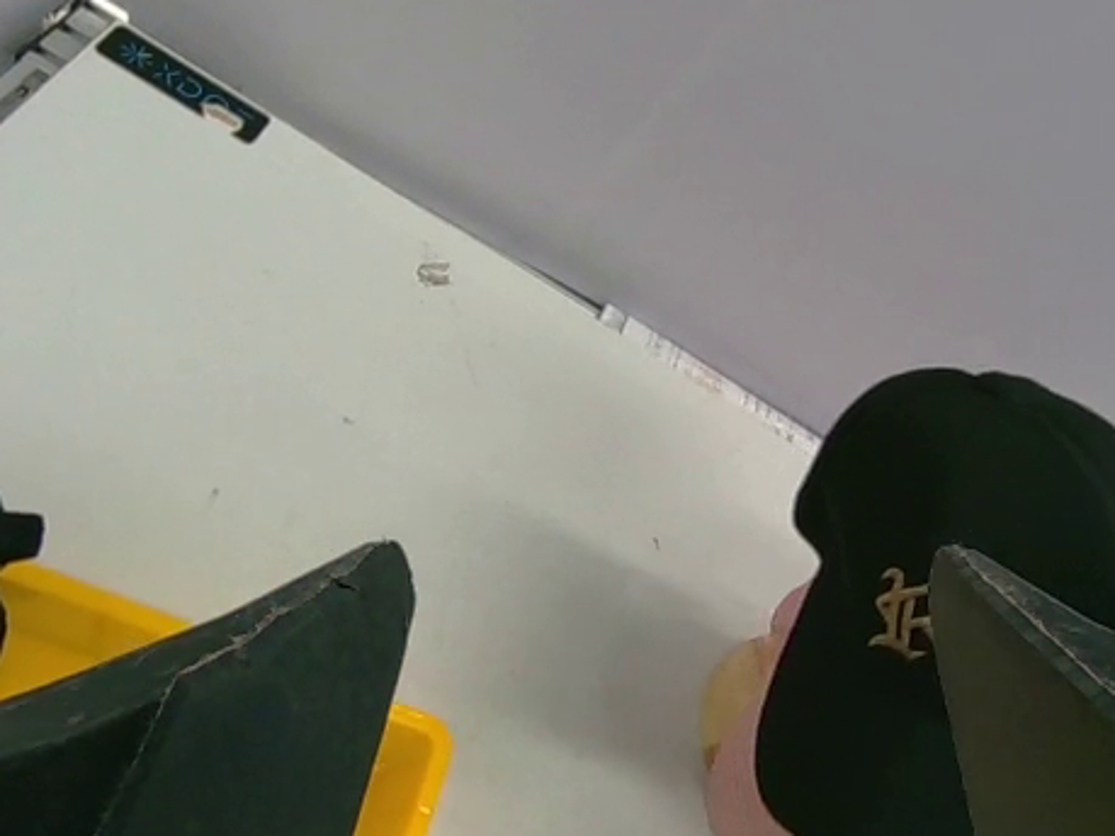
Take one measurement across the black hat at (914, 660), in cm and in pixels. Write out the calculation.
Real size: about 22.7 cm
Edges: (791, 829), (1093, 415)
Size in pixels = sqrt((1093 - 791)^2 + (829 - 415)^2) = 512 px
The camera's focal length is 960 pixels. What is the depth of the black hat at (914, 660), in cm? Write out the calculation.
Distance from the camera = focal length * real size / size in pixels = 960 * 22.7 / 512 = 42.6 cm
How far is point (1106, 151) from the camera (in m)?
0.634
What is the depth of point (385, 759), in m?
0.536
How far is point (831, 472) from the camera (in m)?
0.458
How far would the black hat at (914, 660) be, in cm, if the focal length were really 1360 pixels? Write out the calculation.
Distance from the camera = focal length * real size / size in pixels = 1360 * 22.7 / 512 = 60.3 cm
